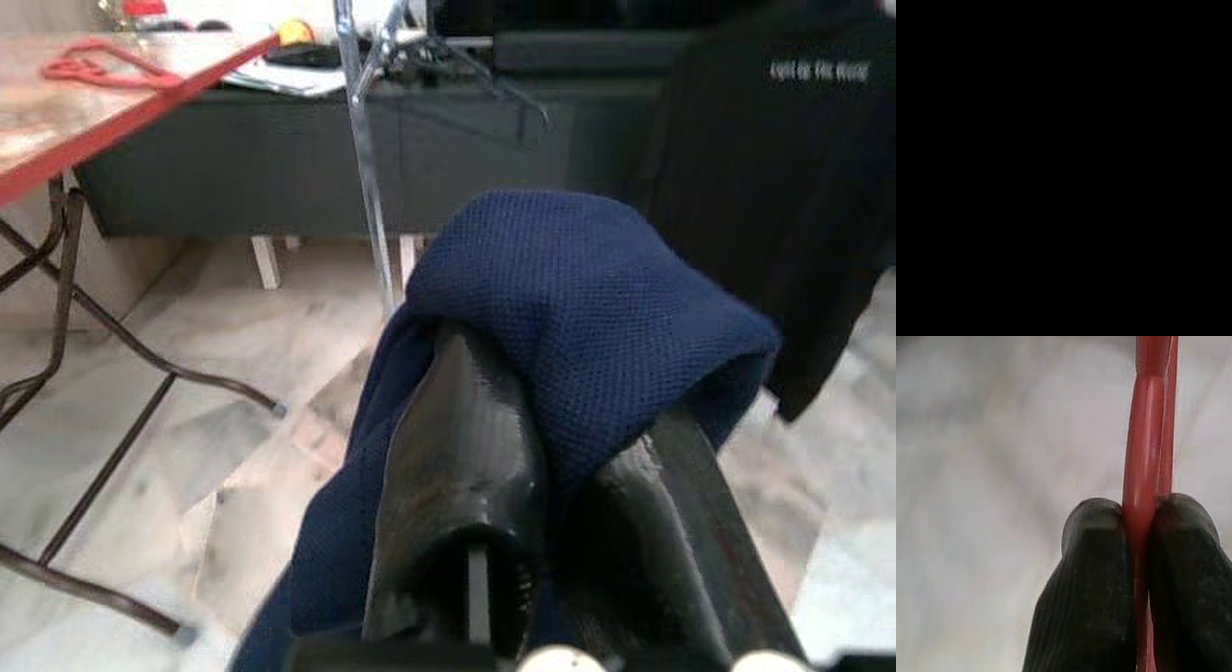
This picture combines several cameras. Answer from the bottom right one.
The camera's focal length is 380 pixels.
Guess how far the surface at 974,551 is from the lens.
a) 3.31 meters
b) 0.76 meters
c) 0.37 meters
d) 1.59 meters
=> b) 0.76 meters
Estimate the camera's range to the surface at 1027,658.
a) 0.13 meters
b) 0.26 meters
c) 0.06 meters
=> c) 0.06 meters
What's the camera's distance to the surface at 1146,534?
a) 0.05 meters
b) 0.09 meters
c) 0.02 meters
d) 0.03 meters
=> b) 0.09 meters
